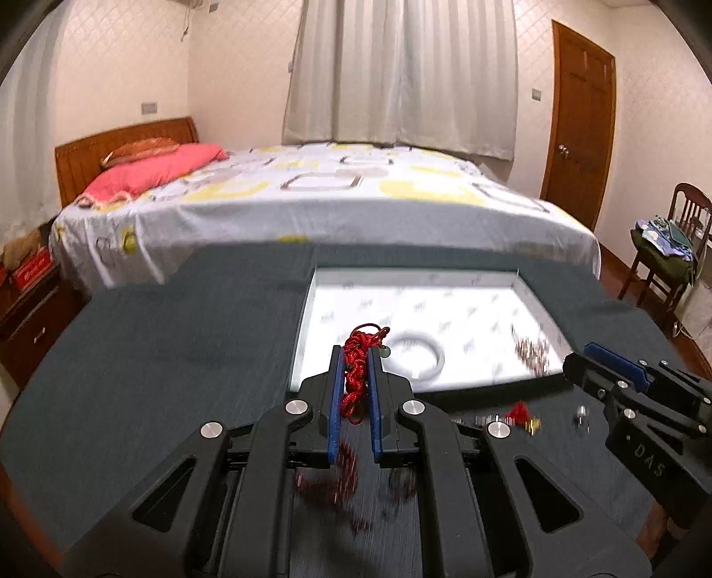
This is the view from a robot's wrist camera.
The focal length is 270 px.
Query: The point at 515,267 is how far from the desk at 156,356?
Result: 635 millimetres
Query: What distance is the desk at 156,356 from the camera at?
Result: 270 millimetres
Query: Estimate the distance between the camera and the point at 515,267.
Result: 499 millimetres
